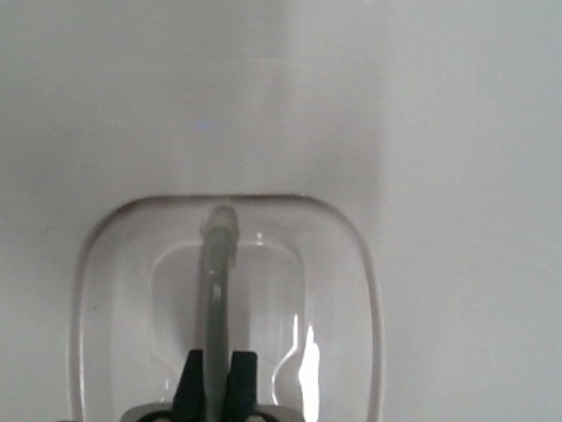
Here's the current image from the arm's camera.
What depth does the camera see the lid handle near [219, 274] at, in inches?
6.0

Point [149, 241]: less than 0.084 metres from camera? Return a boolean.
false

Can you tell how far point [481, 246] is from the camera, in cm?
17.1

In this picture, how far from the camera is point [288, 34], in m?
0.152

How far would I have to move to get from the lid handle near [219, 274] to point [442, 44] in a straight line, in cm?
9.3

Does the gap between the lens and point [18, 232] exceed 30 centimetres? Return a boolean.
false

